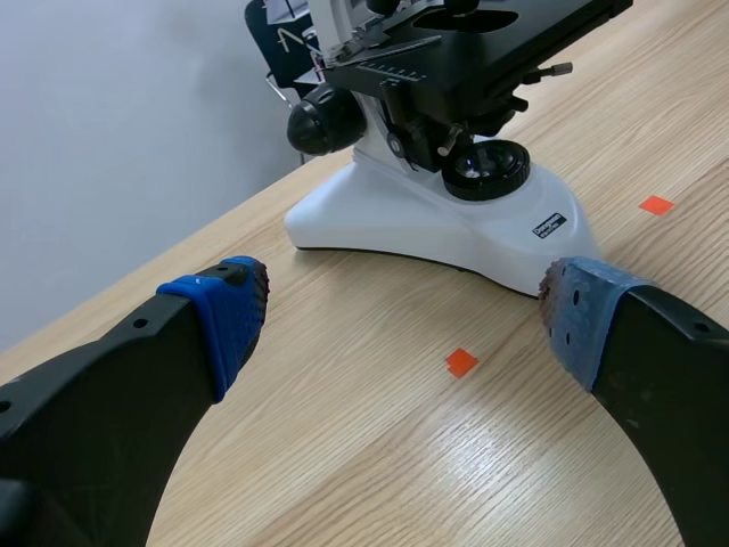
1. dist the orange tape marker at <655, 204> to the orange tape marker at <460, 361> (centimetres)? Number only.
21.7
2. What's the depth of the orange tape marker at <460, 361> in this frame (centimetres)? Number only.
32.5
